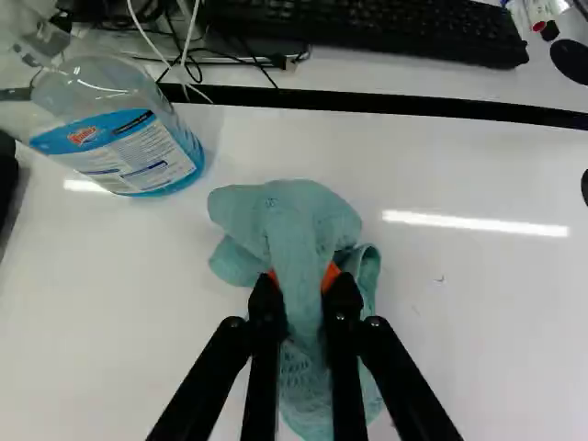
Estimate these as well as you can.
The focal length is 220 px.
From the viewpoint of this photo, pixel 420,152 is 27cm away.
Along the camera's viewing axis, pixel 98,391 is 21cm out.
The scene depth at pixel 346,32 is 28cm.
